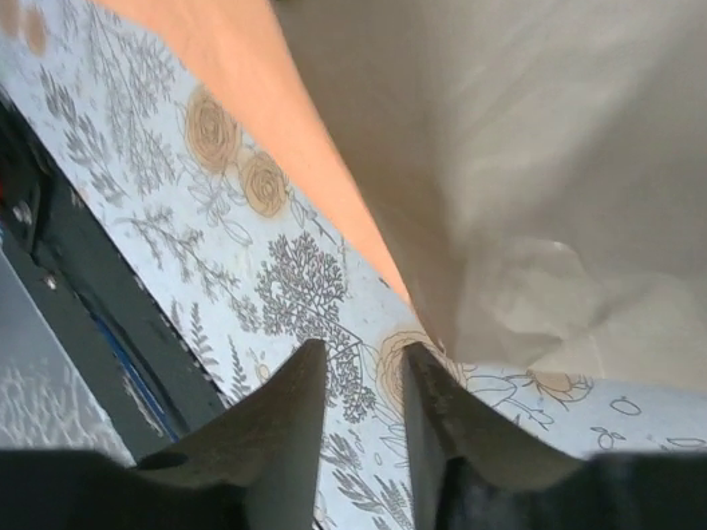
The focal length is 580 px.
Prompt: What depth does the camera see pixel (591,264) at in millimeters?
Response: 169mm.

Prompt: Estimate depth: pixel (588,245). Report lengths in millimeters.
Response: 168mm.

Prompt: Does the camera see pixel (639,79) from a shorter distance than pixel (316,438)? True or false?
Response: False.

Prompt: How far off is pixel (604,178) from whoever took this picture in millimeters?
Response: 162mm.

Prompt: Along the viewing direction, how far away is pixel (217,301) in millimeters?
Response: 293mm.

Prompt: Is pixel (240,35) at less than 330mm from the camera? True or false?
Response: True.

